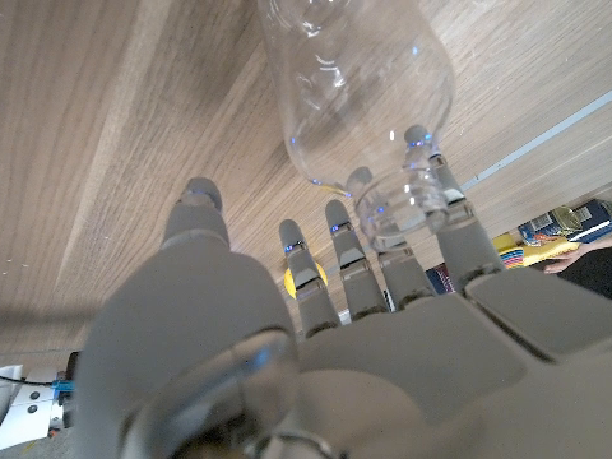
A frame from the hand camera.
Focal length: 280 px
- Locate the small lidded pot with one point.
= Not in this picture
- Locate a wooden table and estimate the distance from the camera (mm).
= (55, 140), 189 millimetres
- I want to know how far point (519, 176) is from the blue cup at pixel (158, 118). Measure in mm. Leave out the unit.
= Blue cup not visible
